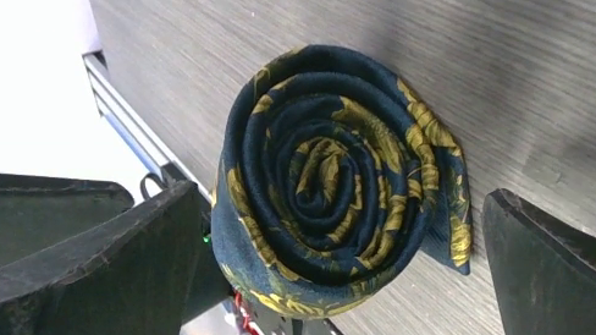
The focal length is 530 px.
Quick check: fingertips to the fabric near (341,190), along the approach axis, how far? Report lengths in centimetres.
approx. 1.8 centimetres
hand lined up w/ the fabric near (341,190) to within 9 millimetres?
no
